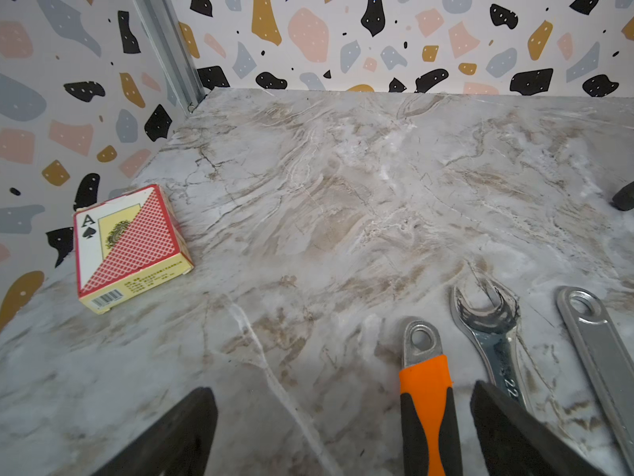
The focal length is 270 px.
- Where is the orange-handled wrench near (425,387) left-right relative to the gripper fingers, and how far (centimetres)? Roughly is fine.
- It's 4 centimetres right.
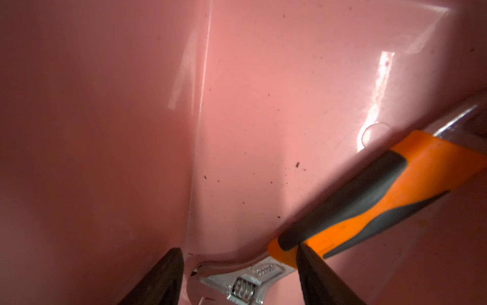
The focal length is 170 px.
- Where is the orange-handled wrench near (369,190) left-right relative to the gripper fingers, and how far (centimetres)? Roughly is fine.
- It's 6 centimetres right.
